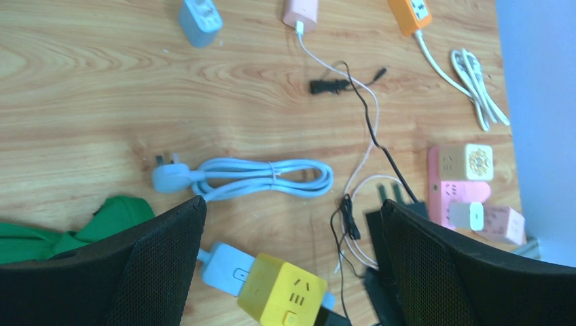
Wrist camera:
Prompt: Would the green cloth at pixel (x=28, y=244) mostly fit inside a crop of the image's left half?
Response: yes

Prompt: Suppose I mirror this picture across its vertical axis. Would the green cloth at pixel (x=28, y=244) then appear on the left or right?
Response: right

